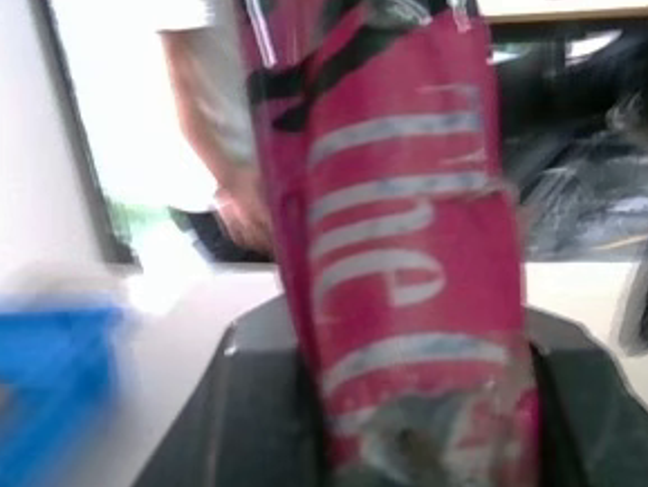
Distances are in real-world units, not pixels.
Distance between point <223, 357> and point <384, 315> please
0.6 inches.
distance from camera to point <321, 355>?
2.6 inches.
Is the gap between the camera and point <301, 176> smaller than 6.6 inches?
Yes.
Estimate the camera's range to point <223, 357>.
2.8 inches.
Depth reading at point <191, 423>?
2.6 inches.
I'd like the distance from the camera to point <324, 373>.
2.6 inches.
